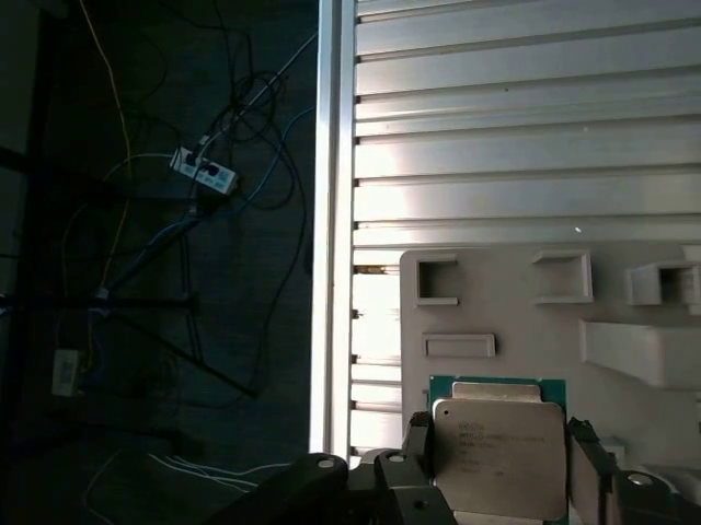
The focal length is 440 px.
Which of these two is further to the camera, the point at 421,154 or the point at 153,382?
the point at 153,382

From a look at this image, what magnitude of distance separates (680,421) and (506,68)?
0.305 meters

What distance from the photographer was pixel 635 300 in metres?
0.318

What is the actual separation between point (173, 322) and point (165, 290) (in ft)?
0.313

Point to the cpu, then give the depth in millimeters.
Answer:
(495, 465), 143 millimeters

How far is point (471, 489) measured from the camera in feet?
0.470

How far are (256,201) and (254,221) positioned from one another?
55 mm

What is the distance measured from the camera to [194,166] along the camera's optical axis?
4.055 feet

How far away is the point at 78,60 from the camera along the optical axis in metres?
1.409

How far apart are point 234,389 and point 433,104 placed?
3.259 ft

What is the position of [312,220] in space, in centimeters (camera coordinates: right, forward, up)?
(-9.5, 115.1, 13.4)

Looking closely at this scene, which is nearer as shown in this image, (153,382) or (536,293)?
(536,293)

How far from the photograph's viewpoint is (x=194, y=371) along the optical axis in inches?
47.38

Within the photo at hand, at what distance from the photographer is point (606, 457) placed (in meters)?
0.122

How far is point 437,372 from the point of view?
13.94 inches

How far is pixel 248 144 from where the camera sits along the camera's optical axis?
122.2 centimetres

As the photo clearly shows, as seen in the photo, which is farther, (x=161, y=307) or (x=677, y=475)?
(x=161, y=307)

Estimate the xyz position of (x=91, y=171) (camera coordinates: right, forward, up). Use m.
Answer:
(-0.809, 1.353, 0.314)
